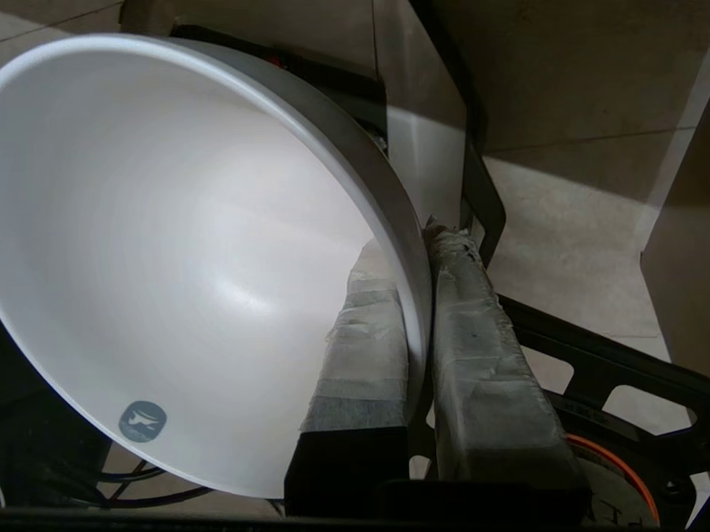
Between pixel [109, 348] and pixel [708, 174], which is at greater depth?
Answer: pixel [708, 174]
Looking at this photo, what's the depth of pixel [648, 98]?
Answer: 55.1 cm
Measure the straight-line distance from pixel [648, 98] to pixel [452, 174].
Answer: 27.4 cm
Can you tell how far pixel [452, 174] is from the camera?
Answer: 50.0 cm
